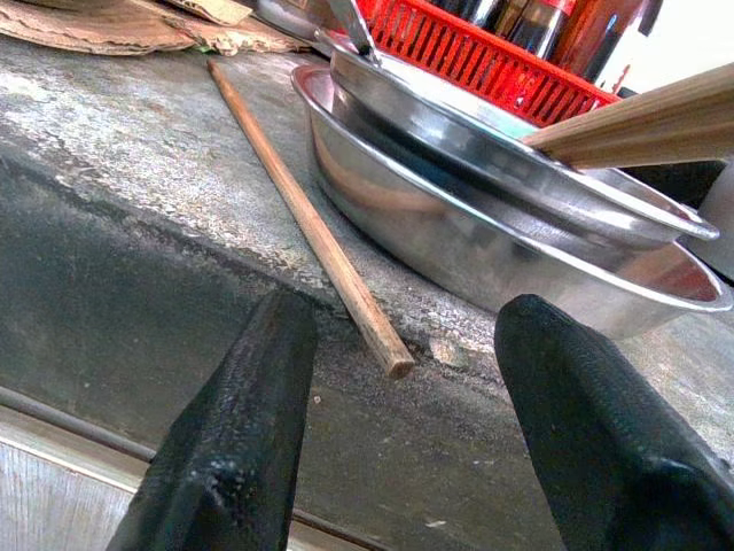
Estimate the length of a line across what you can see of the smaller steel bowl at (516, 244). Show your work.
Actual size ~ 11.8 cm
Endpoints: (310, 142), (667, 319)
Apparent size = sqrt((667 - 310)**2 + (319 - 142)**2) = 398 px
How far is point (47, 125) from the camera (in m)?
0.12
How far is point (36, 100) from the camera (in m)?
0.13
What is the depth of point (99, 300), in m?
0.12
